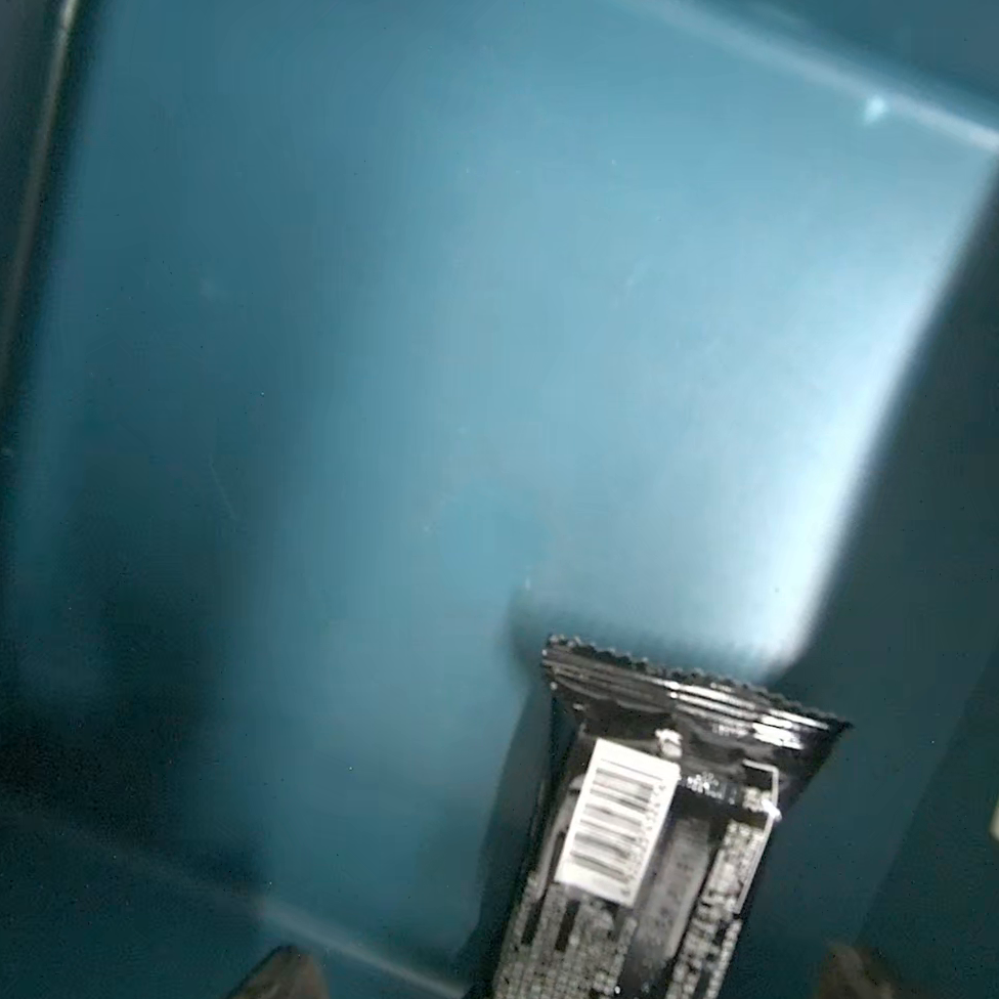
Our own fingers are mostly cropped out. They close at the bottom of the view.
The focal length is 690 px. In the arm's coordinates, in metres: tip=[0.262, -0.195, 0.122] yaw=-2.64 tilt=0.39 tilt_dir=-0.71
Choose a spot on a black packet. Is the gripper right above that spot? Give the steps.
Black packet: pixel (694, 753)
Spot straight below the gripper: (592, 859)
Gap right in the image ~ 0.018 m
Gap up in the image ~ 0.019 m
Image right, in the arm's axes = (cos(yaw), sin(yaw)) = (cos(-2.64), sin(-2.64)) = (-0.877, -0.481)
Image up, in the arm's axes = (-sin(yaw), cos(yaw)) = (0.481, -0.877)
Move = gap right * image right + gap up * image up = 0.018 * (-0.877, -0.481) + 0.019 * (0.481, -0.877) = (-0.007, -0.025) m
New position = tip + move = (0.262, -0.195) + (-0.007, -0.025) = (0.255, -0.220) m
Length of the move = sqrt((-0.007)**2 + (-0.025)**2) = 0.026 m
Lined up (within 0.02 m)? 0.026 >= 0.02, so no
